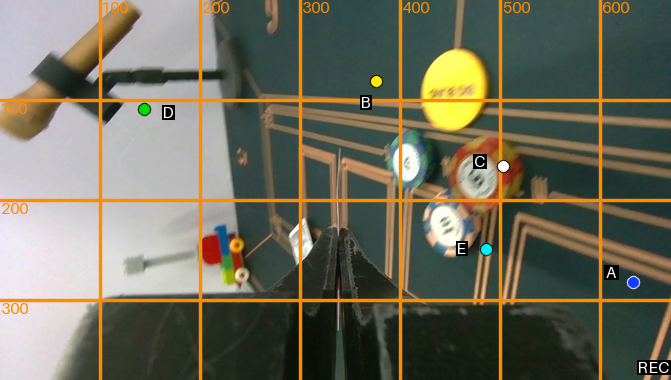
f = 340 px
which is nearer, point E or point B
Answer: Point E.
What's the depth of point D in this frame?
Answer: ~64.9 cm.
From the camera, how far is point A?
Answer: ~15.3 cm.
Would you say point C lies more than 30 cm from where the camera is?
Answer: No.
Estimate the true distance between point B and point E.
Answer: ~15.4 cm.
